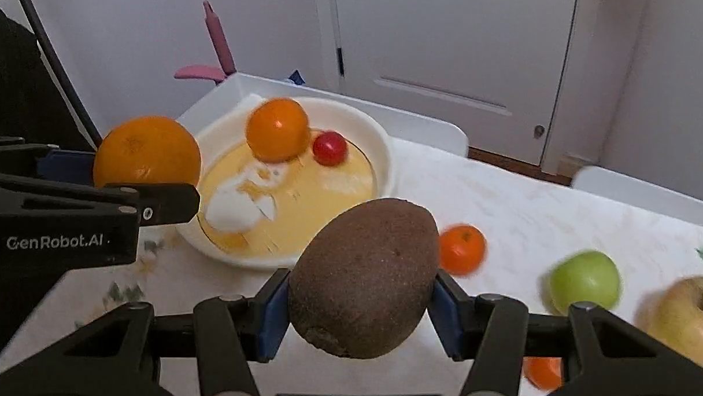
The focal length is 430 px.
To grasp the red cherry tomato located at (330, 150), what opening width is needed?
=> about 3.3 cm
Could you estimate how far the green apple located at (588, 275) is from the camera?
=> about 25.1 cm
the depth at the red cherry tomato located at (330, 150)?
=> about 38.7 cm
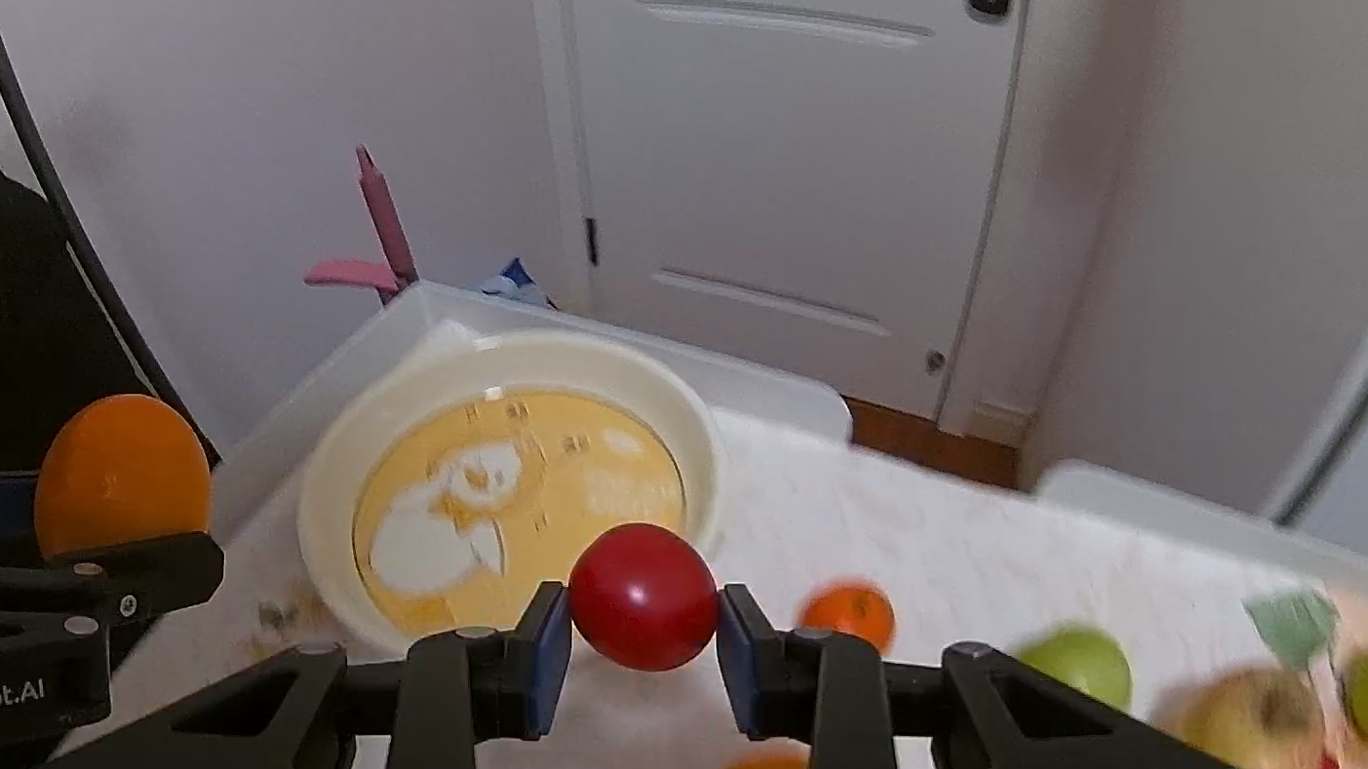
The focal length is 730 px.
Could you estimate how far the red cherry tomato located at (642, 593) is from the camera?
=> about 13.3 cm
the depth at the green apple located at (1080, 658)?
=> about 22.7 cm
